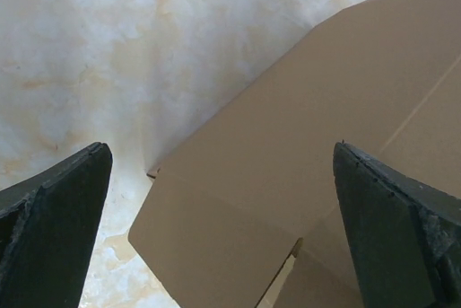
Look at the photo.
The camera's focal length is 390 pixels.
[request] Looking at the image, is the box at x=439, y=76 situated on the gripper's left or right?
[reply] Right.
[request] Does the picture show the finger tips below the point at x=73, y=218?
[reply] No.
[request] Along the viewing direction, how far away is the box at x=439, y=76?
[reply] Approximately 19.1 cm.
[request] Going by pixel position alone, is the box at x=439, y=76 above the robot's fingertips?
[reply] Yes.
